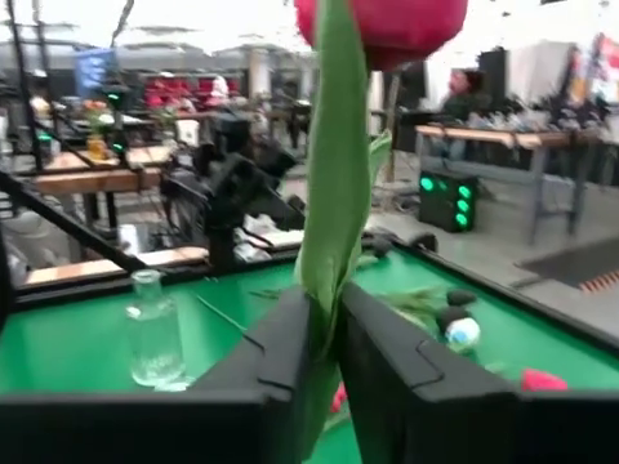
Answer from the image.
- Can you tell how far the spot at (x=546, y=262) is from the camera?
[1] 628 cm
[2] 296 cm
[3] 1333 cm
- 2
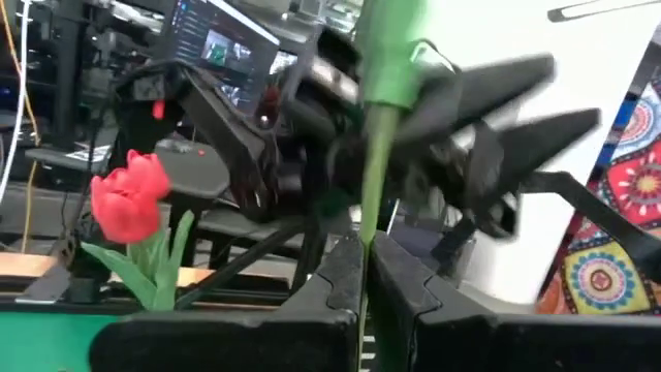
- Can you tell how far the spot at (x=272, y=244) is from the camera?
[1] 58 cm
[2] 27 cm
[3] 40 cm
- 1
